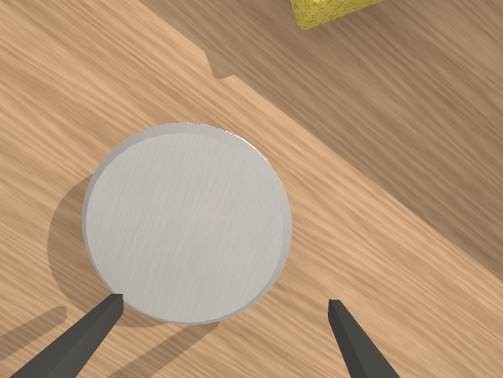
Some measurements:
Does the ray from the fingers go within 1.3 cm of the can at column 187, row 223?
nope

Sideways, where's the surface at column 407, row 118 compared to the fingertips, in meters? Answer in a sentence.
For the fingers to line up with the surface at column 407, row 118, the hand should shift 0.085 m right.

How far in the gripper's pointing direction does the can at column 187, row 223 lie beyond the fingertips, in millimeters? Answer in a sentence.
Depth-wise, along the approach, the can at column 187, row 223 lies in front of the fingers by 9 mm.

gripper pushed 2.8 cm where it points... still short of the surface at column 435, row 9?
yep

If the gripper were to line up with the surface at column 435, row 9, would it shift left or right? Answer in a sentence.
Relative to the gripper, the surface at column 435, row 9 is on the right.

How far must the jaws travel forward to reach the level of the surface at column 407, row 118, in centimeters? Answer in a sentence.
Projected onto the approach axis, the distance from the fingertips to the surface at column 407, row 118 comes to 4.6 cm.

